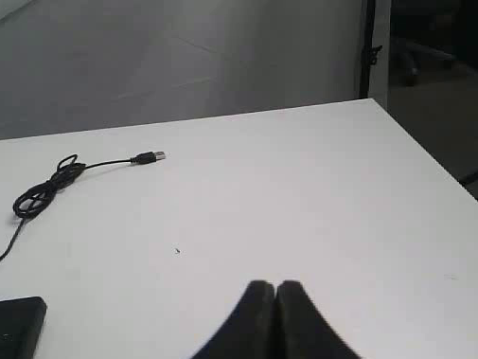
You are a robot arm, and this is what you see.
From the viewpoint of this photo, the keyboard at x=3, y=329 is 32.5 centimeters away.
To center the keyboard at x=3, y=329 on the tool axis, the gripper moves 18.3 centimeters to the left and 11.8 centimeters down.
